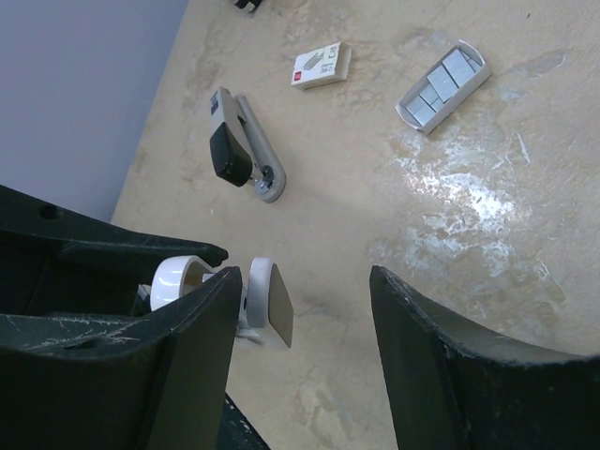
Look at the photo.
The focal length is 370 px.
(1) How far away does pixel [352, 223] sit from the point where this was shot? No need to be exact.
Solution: Around 288 mm.
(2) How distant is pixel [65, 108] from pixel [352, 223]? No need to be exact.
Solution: Estimated: 527 mm.
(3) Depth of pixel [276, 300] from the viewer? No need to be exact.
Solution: Looks like 159 mm.
